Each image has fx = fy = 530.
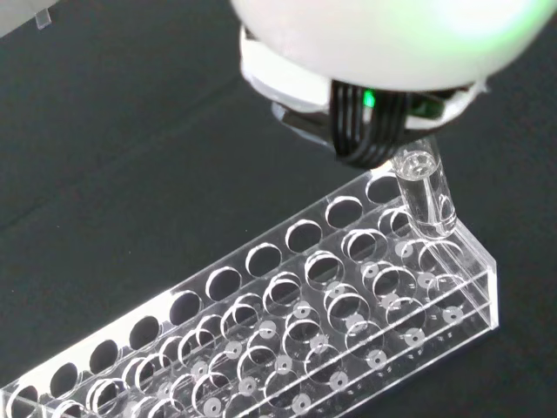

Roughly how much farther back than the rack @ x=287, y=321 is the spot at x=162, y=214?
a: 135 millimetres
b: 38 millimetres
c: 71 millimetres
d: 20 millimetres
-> a
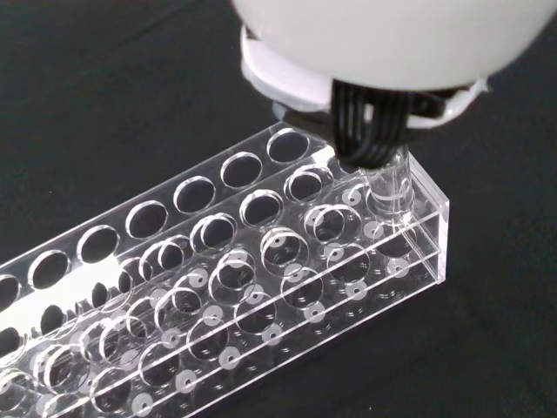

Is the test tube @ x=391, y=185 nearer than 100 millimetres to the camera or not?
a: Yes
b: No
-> b
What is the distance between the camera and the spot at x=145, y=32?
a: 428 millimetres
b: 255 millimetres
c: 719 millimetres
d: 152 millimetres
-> a
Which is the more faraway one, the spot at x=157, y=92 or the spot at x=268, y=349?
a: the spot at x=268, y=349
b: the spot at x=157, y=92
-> b
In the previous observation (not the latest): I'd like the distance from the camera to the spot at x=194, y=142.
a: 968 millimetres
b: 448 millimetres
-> b
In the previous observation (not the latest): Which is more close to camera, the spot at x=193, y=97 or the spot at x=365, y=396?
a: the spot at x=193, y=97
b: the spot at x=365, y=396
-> b
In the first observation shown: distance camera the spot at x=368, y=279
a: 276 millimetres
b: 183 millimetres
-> a
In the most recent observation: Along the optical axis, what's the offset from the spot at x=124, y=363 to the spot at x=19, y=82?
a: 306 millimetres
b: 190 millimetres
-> b
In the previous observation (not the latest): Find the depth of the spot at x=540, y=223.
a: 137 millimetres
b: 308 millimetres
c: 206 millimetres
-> b
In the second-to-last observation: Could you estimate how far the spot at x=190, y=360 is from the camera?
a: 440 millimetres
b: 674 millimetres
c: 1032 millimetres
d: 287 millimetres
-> d
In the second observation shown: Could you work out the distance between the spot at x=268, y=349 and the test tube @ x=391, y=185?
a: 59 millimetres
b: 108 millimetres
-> b
